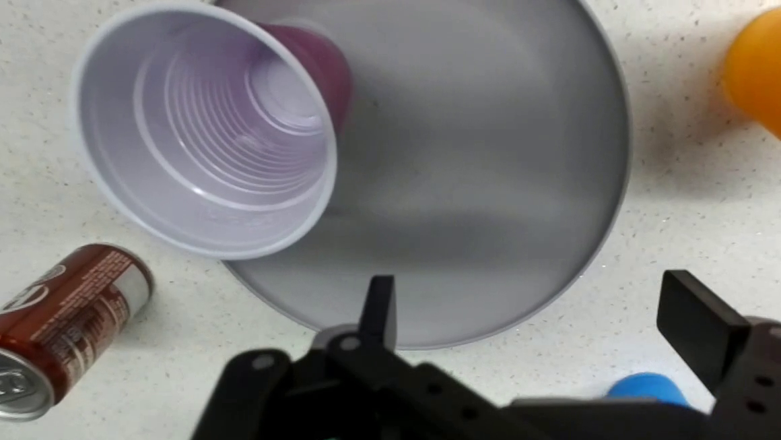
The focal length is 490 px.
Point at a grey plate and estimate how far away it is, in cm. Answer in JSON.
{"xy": [485, 168], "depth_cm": 30.0}
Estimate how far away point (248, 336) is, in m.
0.372
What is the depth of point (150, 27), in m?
0.163
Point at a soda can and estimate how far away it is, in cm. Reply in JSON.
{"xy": [74, 317], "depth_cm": 27.8}
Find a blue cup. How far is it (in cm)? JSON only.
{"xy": [648, 387], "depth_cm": 37.0}
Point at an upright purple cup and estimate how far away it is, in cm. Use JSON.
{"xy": [202, 135], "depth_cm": 23.5}
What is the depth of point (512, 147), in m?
0.293
